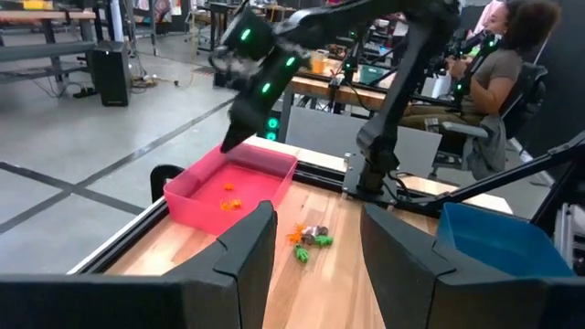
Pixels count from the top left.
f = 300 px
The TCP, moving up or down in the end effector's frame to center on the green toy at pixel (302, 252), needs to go 256 mm down.
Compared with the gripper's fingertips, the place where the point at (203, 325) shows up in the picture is lower.
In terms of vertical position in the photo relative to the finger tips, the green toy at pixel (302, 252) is further down.
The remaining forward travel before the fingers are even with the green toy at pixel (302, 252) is 331 mm.
